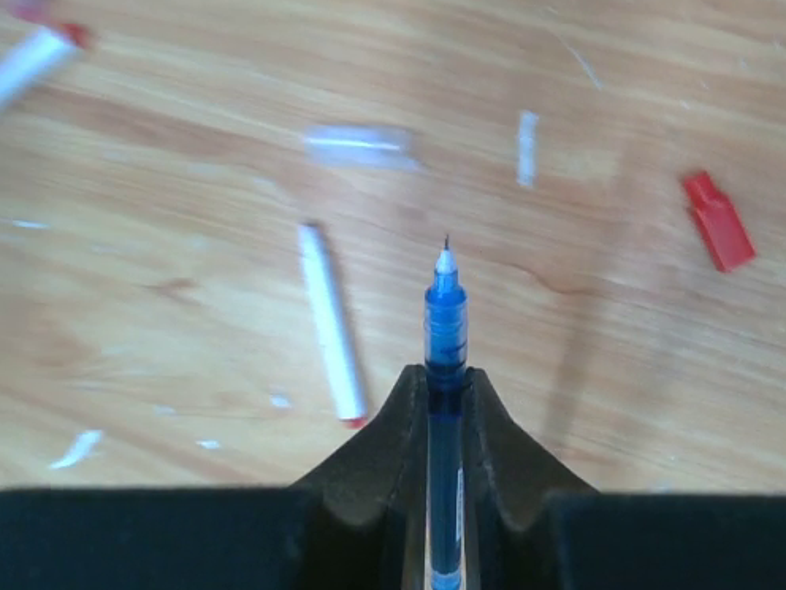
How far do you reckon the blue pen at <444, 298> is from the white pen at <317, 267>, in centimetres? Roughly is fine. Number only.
12
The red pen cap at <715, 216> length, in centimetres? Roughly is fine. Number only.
3
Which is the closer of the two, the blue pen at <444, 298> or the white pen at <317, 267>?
blue pen
